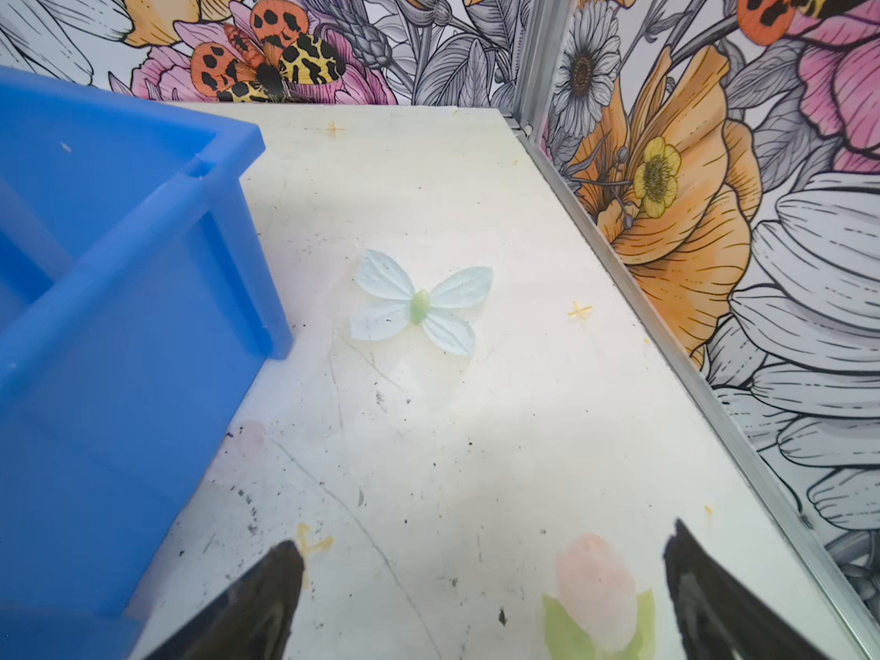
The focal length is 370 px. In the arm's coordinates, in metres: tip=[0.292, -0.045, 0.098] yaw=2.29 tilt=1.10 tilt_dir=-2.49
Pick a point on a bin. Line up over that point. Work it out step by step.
Bin: at (110, 286)
Going straight down, the gripper lands at: (452, 590)
Gap right in the image ≈ -0.107 m
Gap up in the image ≈ 0.059 m
Image right, in the arm's axes = (cos(yaw), sin(yaw)) = (cos(2.29), sin(2.29)) = (-0.659, 0.752)
Image up, in the arm's axes = (-sin(yaw), cos(yaw)) = (-0.752, -0.659)
Move = gap right * image right + gap up * image up = -0.107 * (-0.659, 0.752) + 0.059 * (-0.752, -0.659) = (0.026, -0.119) m
Target = tip + move = (0.292, -0.045) + (0.026, -0.119) = (0.318, -0.164) m
Distance to move = sqrt(0.026^2 + (-0.119)^2) = 0.122 m
Already lined up (within 0.02 m)? 0.122 >= 0.02, so no
